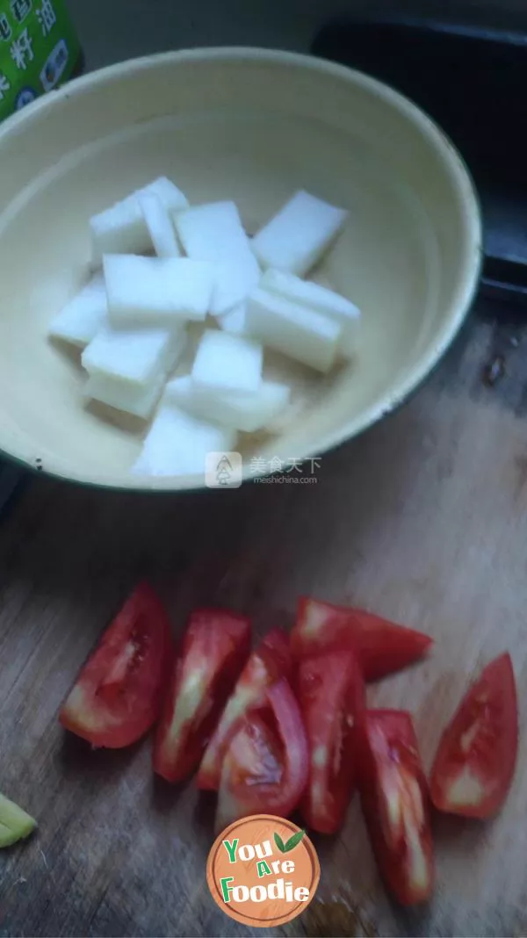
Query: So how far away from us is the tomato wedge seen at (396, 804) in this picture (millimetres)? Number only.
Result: 353
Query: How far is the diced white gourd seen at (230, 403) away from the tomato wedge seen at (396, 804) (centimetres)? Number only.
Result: 14.1
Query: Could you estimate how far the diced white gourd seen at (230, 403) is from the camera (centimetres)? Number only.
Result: 39.5
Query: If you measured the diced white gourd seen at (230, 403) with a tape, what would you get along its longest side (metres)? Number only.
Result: 0.042
